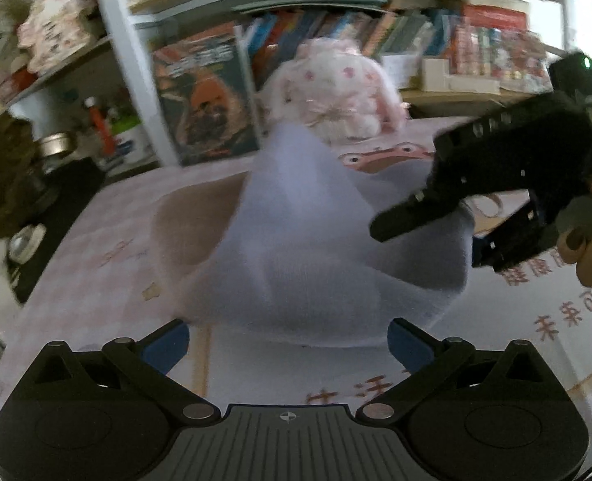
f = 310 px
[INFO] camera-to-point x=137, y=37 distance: 16.4 inches
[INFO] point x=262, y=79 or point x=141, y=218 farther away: Point x=262, y=79
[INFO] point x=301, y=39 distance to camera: 19.7 inches
